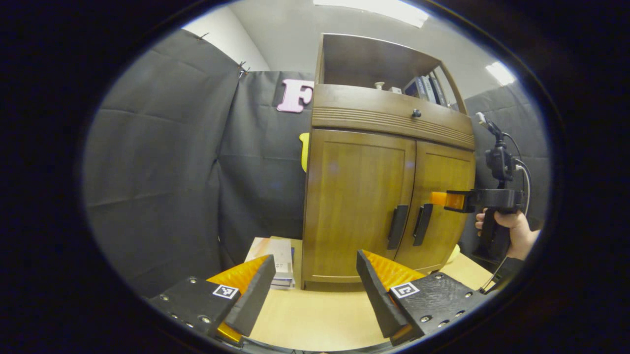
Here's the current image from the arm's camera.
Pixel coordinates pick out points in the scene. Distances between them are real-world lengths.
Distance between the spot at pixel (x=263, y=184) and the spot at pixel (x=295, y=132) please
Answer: approx 17.3in
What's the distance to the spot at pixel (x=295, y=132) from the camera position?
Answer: 38.1in.
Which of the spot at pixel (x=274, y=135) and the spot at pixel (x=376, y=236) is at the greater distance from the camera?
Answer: The spot at pixel (x=274, y=135) is the farther one.
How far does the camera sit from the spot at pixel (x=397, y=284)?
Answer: It's about 2.7in away.
